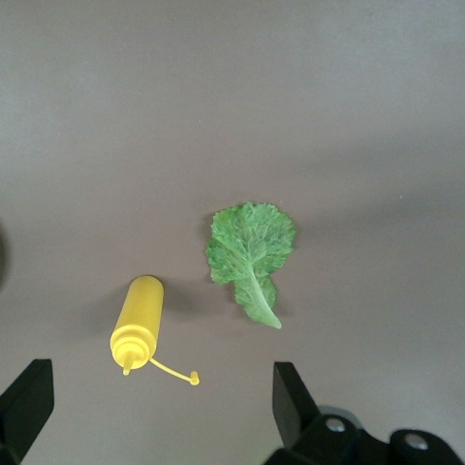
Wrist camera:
claw tip to the yellow squeeze bottle distance:
222 mm.
camera-to-lettuce leaf distance:
477 mm.
the lettuce leaf lateral side vs the fingertips:
Right.
wrist frame vert delta from the gripper axis to the lettuce leaf:
Up 10 mm.
